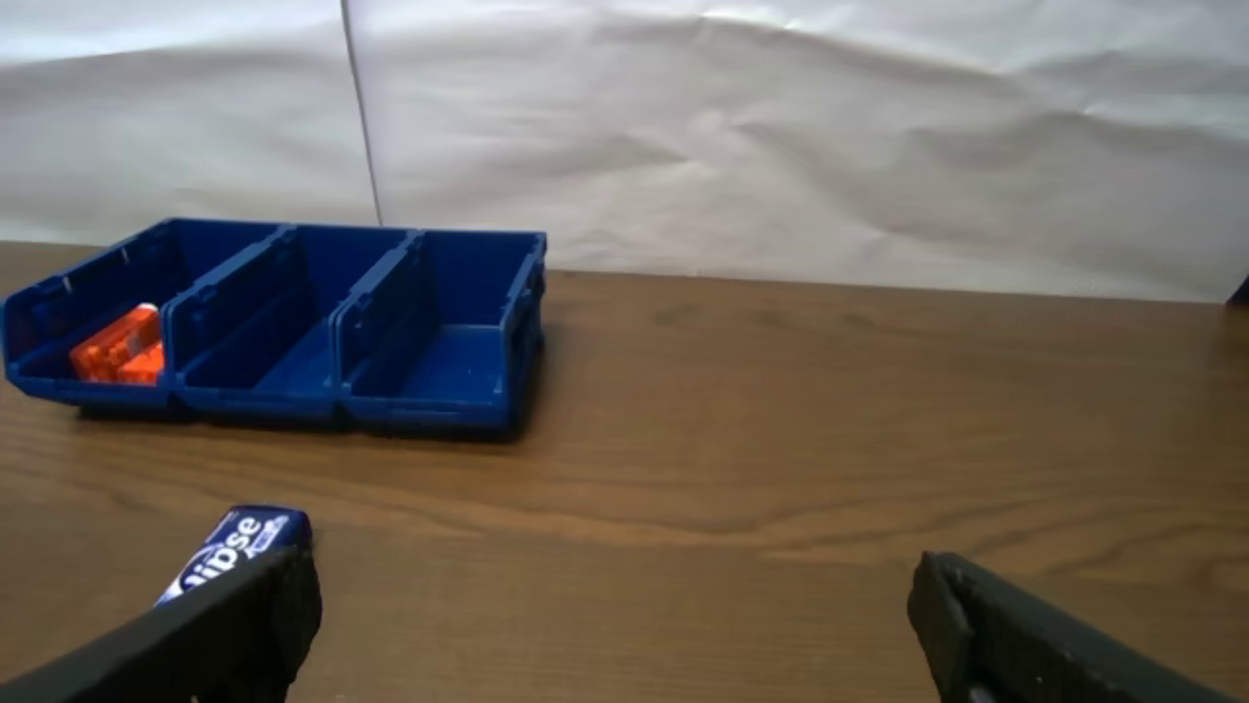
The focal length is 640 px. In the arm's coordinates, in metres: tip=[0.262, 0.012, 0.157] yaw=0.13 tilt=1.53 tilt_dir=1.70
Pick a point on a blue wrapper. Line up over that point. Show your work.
Blue wrapper: at (258, 528)
Spot straight below the gripper: below the picture
Offset right in the picture ≈ -0.167 m
Offset up in the picture ≈ 0.139 m
Picture right, in the arm's axes = (cos(yaw), sin(yaw)) = (cos(0.13), sin(0.13)) = (0.992, 0.130)
Picture up, in the arm's axes = (-sin(yaw), cos(yaw)) = (-0.130, 0.992)
Move = offset right * picture right + offset up * picture up = -0.167 * (0.992, 0.130) + 0.139 * (-0.130, 0.992) = (-0.184, 0.116) m
Target = tip + move = (0.262, 0.012) + (-0.184, 0.116) = (0.078, 0.128) m
Distance to move = sqrt((-0.184)^2 + 0.116^2) = 0.218 m
Lined up already (within 0.02 m)? 0.218 >= 0.02, so no
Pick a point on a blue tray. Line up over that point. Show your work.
Blue tray: at (365, 323)
Spot straight below the gripper: below the picture
Offset right in the picture ≈ -0.155 m
Offset up in the picture ≈ 0.263 m
Picture right, in the arm's axes = (cos(yaw), sin(yaw)) = (cos(0.13), sin(0.13)) = (0.992, 0.130)
Picture up, in the arm's axes = (-sin(yaw), cos(yaw)) = (-0.130, 0.992)
Move = offset right * picture right + offset up * picture up = -0.155 * (0.992, 0.130) + 0.263 * (-0.130, 0.992) = (-0.188, 0.241) m
Target = tip + move = (0.262, 0.012) + (-0.188, 0.241) = (0.074, 0.253) m
Distance to move = sqrt((-0.188)^2 + 0.241^2) = 0.306 m
Lined up already (within 0.02 m)? 0.306 >= 0.02, so no
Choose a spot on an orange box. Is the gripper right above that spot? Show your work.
Orange box: at (120, 342)
Spot straight below the gripper: below the picture
Offset right in the picture ≈ -0.320 m
Offset up in the picture ≈ 0.274 m
Picture right, in the arm's axes = (cos(yaw), sin(yaw)) = (cos(0.13), sin(0.13)) = (0.992, 0.130)
Picture up, in the arm's axes = (-sin(yaw), cos(yaw)) = (-0.130, 0.992)
Move = offset right * picture right + offset up * picture up = -0.320 * (0.992, 0.130) + 0.274 * (-0.130, 0.992) = (-0.353, 0.230) m
Target = tip + move = (0.262, 0.012) + (-0.353, 0.230) = (-0.091, 0.242) m
Distance to move = sqrt((-0.353)^2 + 0.230^2) = 0.421 m
Lined up (within 0.02 m)? 0.421 >= 0.02, so no
